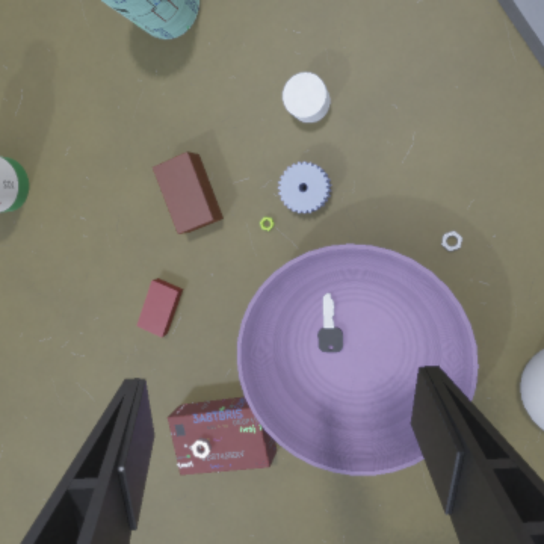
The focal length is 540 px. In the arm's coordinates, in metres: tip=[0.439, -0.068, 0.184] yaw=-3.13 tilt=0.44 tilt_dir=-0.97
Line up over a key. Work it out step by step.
Key: at (330, 330)
Going straight down, the gripper lands at: (356, 262)
Error right in the image ≈ -0.023 m
Error up in the image ≈ -0.056 m
Image right, in the arm's axes = (cos(yaw), sin(yaw)) = (cos(-3.13), sin(-3.13)) = (-1.000, -0.012)
Image up, in the arm's axes = (-sin(yaw), cos(yaw)) = (0.012, -1.000)
Move = error right × image right + error up × image up = -0.023 × (-1.000, -0.012) + (-0.056) × (0.012, -1.000) = (0.022, 0.056) m
New position = tip + move = (0.439, -0.068) + (0.022, 0.056) = (0.461, -0.012) m
Length of the move = √(0.022² + 0.056²) = 0.060 m
Already lined up (within 0.02 m)? 0.060 ≥ 0.02, so no
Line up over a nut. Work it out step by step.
Nut: at (454, 247)
Going straight down, the gripper lands at: (356, 262)
Error right in the image ≈ 0.070 m
Error up in the image ≈ 0.008 m
Image right, in the arm's axes = (cos(yaw), sin(yaw)) = (cos(-3.13), sin(-3.13)) = (-1.000, -0.012)
Image up, in the arm's axes = (-sin(yaw), cos(yaw)) = (0.012, -1.000)
Move = error right × image right + error up × image up = 0.070 × (-1.000, -0.012) + 0.008 × (0.012, -1.000) = (-0.070, -0.009) m
New position = tip + move = (0.439, -0.068) + (-0.070, -0.009) = (0.369, -0.077) m
Length of the move = √((-0.070)² + (-0.009)²) = 0.071 m
Already lined up (within 0.02 m)? 0.071 ≥ 0.02, so no
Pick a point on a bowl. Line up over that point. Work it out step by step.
Bowl: at (372, 366)
Going straight down, the gripper lands at: (356, 262)
Error right in the image ≈ 0.010 m
Error up in the image ≈ -0.086 m
Image right, in the arm's axes = (cos(yaw), sin(yaw)) = (cos(-3.13), sin(-3.13)) = (-1.000, -0.012)
Image up, in the arm's axes = (-sin(yaw), cos(yaw)) = (0.012, -1.000)
Move = error right × image right + error up × image up = 0.010 × (-1.000, -0.012) + (-0.086) × (0.012, -1.000) = (-0.011, 0.086) m
New position = tip + move = (0.439, -0.068) + (-0.011, 0.086) = (0.428, 0.018) m
Length of the move = √((-0.011)² + 0.086²) = 0.087 m
Already lined up (within 0.02 m)? 0.087 ≥ 0.02, so no
